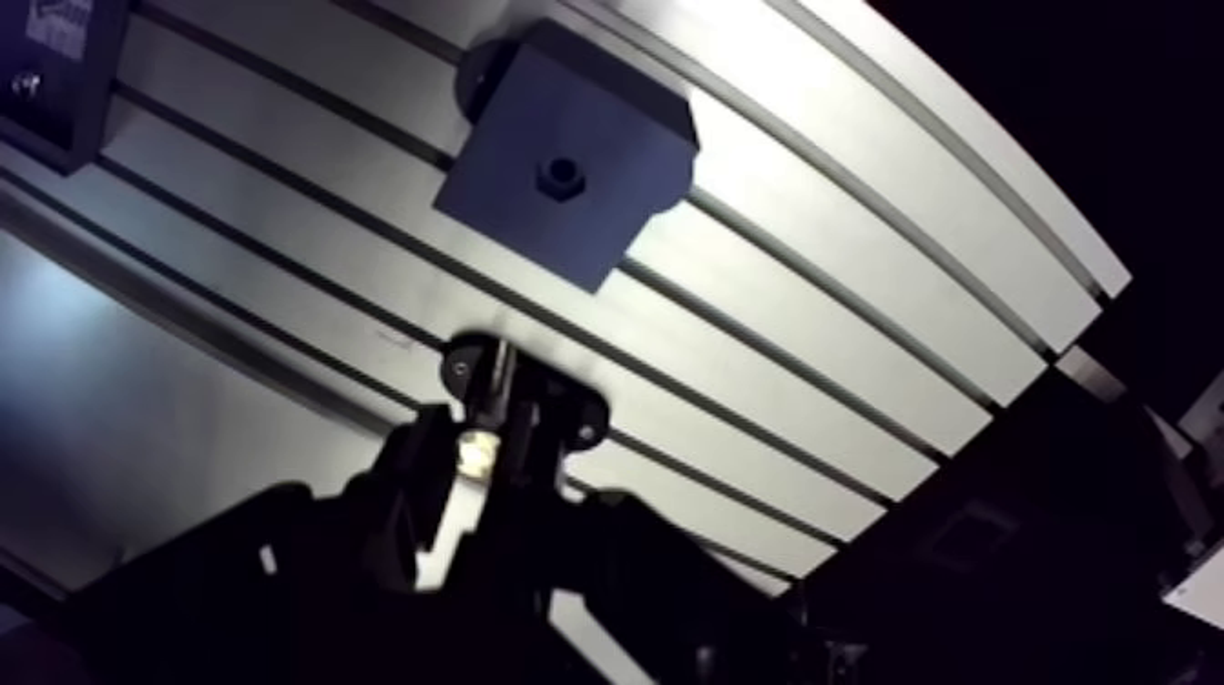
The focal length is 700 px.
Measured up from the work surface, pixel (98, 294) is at 0.6 inches.
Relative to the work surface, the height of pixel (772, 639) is 10.2 inches.
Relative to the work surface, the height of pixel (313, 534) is 9.6 inches.
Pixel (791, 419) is 0.0 inches above the work surface.
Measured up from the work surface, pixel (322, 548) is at 9.7 inches.
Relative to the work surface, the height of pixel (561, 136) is 2.8 inches.
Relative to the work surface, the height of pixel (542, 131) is 2.8 inches.
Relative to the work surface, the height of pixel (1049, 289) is 0.0 inches.
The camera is 12.3 inches above the work surface.
